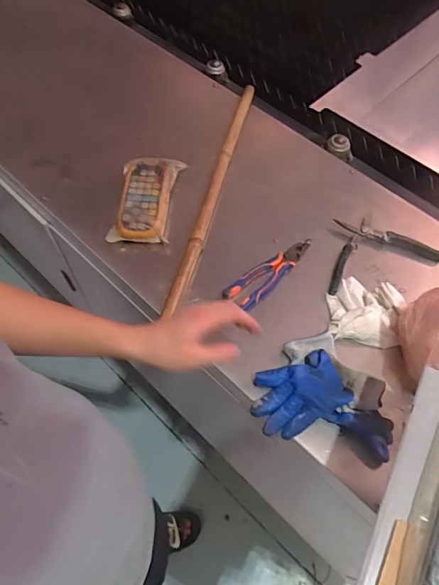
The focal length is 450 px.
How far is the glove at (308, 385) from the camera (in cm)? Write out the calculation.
Edges: (250, 413), (345, 385)
Actual span across the line of sight ≈ 15.2 cm
Span in pixels = sqrt((345 - 250)^2 + (413 - 385)^2) = 99 px
Depth = focal length * actual span / span in pixels = 450 * 15.2 / 99 = 69.1 cm
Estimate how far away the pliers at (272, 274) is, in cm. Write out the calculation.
Edges: (234, 300), (311, 240)
Actual span across the line of sight ≈ 17.6 cm
Span in pixels = sqrt((311 - 234)^2 + (300 - 240)^2) = 98 px
Depth = focal length * actual span / span in pixels = 450 * 17.6 / 98 = 80.8 cm
